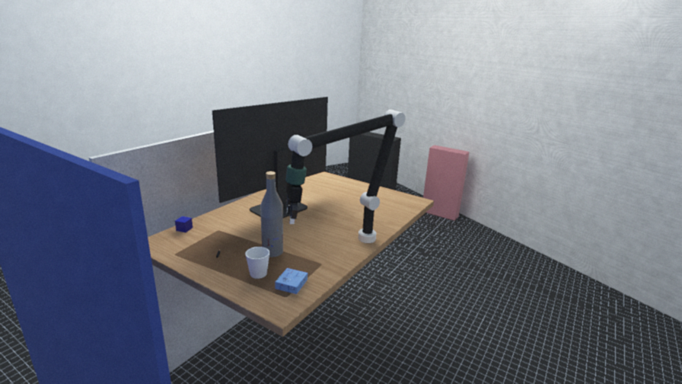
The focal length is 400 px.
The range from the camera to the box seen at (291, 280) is 4.0 feet.
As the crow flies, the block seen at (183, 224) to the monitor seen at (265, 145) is 1.4 feet.
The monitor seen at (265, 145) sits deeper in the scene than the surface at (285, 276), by 1.2 feet.
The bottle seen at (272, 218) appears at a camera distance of 4.4 feet.
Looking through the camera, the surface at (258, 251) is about 4.3 feet away.
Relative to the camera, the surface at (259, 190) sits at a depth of 5.4 feet.
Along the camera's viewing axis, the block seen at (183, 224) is 5.0 feet out.
